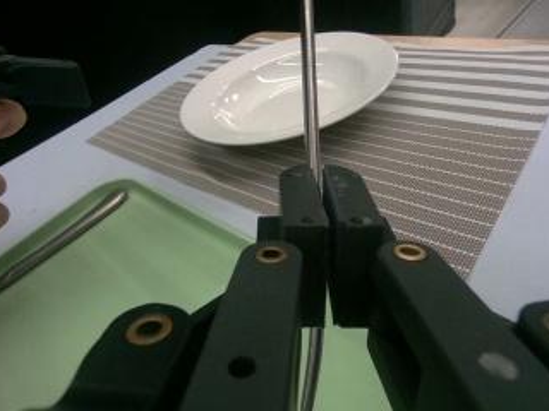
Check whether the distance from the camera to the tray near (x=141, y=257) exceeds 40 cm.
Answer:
No
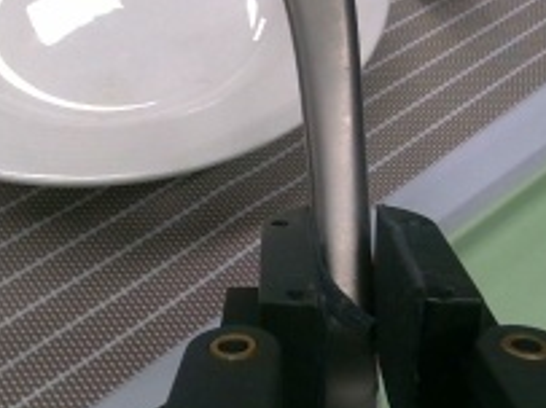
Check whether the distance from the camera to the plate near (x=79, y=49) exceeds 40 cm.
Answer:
No
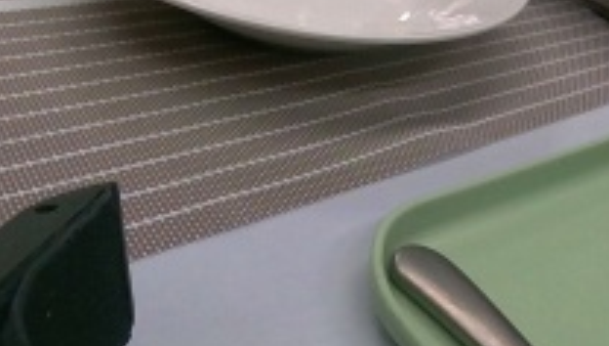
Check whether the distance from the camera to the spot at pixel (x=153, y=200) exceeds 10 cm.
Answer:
Yes
